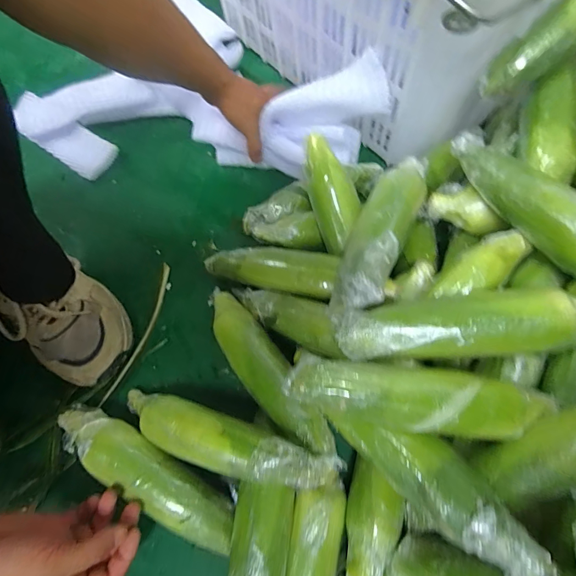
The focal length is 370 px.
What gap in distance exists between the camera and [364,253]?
1.218ft

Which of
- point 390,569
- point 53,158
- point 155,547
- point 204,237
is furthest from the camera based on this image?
point 53,158

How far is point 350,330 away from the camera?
0.328 metres

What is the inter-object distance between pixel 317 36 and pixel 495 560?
0.640 m

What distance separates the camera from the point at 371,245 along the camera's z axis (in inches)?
14.67

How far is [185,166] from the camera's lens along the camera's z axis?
1.984 ft

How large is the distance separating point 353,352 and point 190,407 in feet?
0.617

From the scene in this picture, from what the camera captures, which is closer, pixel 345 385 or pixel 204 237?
pixel 345 385

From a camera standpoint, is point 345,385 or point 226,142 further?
point 226,142

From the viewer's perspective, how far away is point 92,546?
1.006 ft

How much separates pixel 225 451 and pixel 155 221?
0.362 meters

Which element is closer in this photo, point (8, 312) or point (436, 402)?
point (436, 402)

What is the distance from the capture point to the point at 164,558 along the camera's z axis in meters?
0.392

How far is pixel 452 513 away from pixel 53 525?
34.0cm

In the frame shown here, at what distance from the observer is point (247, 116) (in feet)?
1.668

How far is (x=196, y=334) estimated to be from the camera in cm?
49.3

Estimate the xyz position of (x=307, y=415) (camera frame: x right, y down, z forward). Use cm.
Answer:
(1.9, 12.5, 36.4)

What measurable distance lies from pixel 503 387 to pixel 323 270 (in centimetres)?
21.1

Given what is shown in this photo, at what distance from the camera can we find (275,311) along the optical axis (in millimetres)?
437

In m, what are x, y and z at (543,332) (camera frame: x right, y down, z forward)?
(0.209, 0.036, 0.302)

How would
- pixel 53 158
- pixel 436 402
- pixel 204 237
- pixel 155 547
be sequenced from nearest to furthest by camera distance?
pixel 436 402, pixel 155 547, pixel 204 237, pixel 53 158

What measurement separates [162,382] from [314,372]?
0.799ft

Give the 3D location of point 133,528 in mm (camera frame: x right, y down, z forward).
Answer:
(-145, 226, 348)
